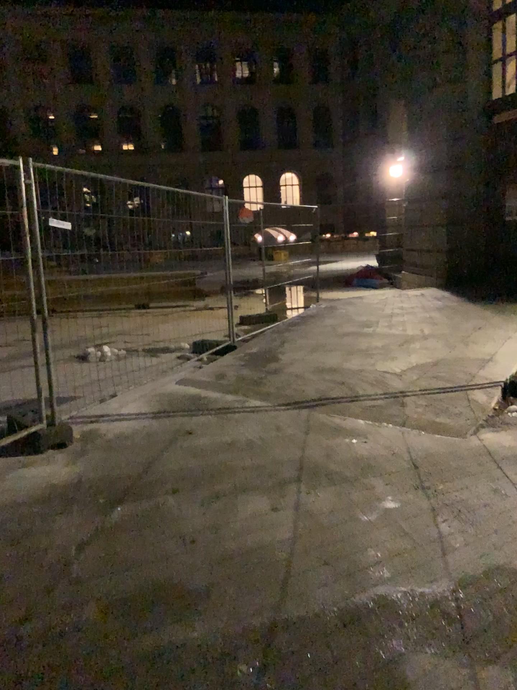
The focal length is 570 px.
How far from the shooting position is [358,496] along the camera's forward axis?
3.15m

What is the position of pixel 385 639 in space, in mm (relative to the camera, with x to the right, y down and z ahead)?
(451, 1064, 2025)

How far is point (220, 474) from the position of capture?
3.51 m

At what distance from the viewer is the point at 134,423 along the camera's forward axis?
4.48m

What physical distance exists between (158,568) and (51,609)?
46 cm

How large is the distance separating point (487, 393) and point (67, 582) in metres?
3.74

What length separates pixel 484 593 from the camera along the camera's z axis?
2.28 metres

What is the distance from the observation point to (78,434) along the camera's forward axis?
4250 mm

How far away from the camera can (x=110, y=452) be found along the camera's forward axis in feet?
12.8

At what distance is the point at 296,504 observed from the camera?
3078 millimetres

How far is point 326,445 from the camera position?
3.97 metres

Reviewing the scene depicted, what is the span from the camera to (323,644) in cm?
201

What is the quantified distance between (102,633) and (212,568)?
55 centimetres

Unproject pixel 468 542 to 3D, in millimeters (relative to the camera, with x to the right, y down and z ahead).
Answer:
(980, 947, 2660)

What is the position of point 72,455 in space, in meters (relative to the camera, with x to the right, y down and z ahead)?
(-1.24, 0.79, 3.84)

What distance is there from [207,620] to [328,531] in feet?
2.70

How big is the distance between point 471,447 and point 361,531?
138 cm
